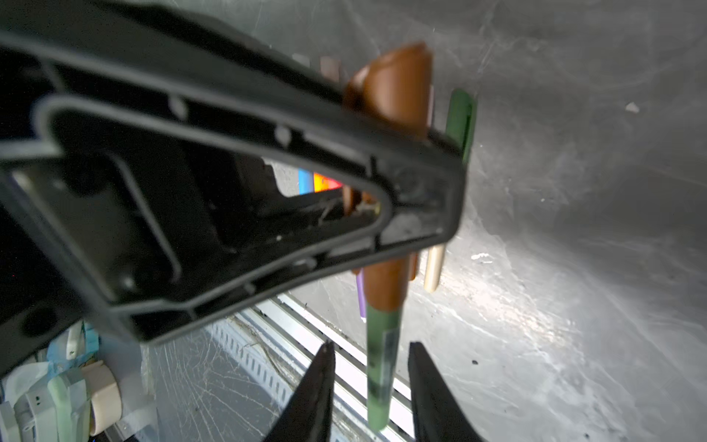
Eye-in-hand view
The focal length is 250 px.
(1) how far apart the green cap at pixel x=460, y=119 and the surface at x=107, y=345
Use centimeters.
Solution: about 81.0 cm
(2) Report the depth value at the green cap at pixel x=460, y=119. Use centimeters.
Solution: about 16.6 cm
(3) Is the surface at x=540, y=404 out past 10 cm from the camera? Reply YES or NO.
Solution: YES
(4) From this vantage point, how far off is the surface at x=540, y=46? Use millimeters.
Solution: about 151 mm
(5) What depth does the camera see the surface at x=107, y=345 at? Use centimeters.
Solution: about 54.4 cm
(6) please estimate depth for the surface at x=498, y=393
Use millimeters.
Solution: about 184 mm
